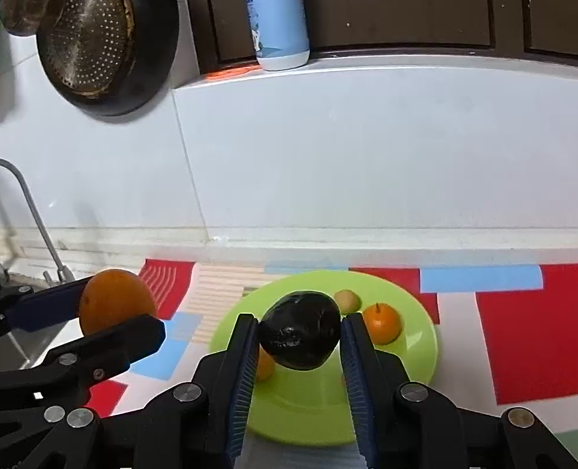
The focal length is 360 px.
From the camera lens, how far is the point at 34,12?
0.889 feet

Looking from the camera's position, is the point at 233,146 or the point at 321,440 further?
the point at 233,146

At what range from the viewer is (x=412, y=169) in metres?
0.368

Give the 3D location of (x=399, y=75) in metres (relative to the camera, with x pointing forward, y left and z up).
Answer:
(0.319, -0.107, 0.156)

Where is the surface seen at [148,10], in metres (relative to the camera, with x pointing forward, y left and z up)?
(0.300, 0.146, 0.229)

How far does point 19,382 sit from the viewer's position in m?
0.084

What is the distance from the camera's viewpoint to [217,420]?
0.071 m

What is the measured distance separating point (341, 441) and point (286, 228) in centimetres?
26.6

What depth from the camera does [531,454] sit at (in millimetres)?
50

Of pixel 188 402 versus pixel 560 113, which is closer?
pixel 188 402

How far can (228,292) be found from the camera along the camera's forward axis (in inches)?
17.44

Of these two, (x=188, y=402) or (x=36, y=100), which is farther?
(x=36, y=100)

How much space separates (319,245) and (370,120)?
0.528ft

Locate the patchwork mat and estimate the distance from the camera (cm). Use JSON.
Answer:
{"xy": [548, 334], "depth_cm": 29.7}

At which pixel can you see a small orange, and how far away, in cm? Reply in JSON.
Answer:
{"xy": [381, 322], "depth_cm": 32.4}

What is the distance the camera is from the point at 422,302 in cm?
37.9

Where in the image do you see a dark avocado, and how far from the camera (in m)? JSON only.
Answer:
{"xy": [300, 331], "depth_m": 0.107}

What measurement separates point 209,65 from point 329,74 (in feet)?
0.572

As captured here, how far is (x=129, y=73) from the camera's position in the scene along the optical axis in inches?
13.31

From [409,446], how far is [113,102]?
435 millimetres

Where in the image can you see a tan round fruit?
(346, 300)

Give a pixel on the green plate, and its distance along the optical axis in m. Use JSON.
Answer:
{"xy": [312, 422], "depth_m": 0.267}
